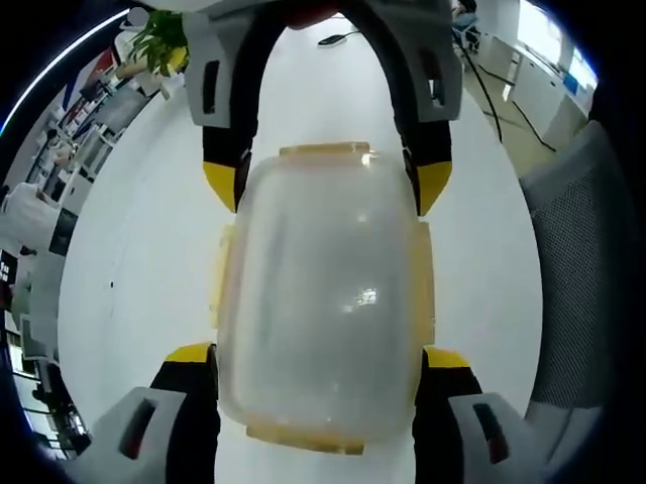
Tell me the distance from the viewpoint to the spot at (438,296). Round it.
approx. 6 inches

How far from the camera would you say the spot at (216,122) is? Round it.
approx. 3 inches

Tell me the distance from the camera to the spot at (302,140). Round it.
approx. 9 inches

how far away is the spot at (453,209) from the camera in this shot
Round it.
approx. 7 inches

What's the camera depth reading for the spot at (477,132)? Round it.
approx. 8 inches

